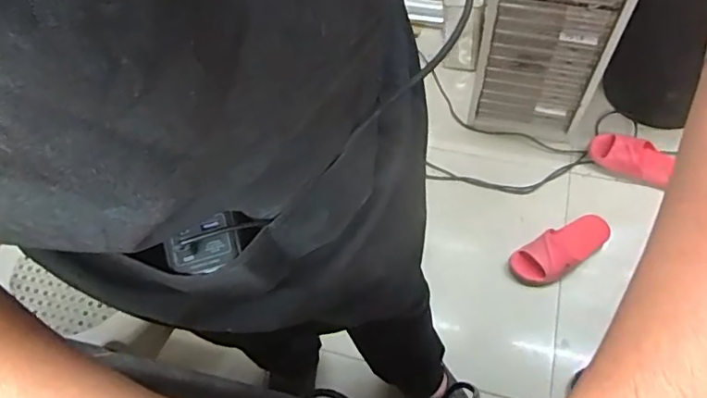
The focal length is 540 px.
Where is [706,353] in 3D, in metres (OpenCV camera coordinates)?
(0.115, 0.050, 0.175)

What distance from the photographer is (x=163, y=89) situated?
0.139 metres

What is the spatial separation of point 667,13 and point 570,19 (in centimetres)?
27.0

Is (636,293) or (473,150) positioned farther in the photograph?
(473,150)

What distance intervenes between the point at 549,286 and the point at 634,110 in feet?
1.801

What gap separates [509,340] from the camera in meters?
1.185

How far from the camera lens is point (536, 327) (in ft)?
3.938

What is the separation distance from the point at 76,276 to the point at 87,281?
12mm

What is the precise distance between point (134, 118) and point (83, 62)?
0.073 ft

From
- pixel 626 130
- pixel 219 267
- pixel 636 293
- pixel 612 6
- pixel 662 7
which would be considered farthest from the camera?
pixel 626 130

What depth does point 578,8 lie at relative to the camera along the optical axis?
1.102 m

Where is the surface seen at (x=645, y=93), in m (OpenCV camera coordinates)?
(0.739, -0.266, 1.359)

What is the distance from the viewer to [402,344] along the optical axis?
1005mm

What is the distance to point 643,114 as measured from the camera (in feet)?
4.551

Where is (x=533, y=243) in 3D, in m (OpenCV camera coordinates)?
(0.422, 0.105, 1.257)

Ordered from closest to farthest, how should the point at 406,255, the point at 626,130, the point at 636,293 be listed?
the point at 636,293, the point at 406,255, the point at 626,130

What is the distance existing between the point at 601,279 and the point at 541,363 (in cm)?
31.4

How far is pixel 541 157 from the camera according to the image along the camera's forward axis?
1413mm

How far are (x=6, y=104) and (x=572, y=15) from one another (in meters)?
1.190

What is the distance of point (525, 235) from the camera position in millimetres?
1330

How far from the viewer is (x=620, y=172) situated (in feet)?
4.355

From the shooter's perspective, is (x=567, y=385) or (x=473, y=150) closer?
(x=567, y=385)

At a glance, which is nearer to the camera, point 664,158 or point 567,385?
point 567,385
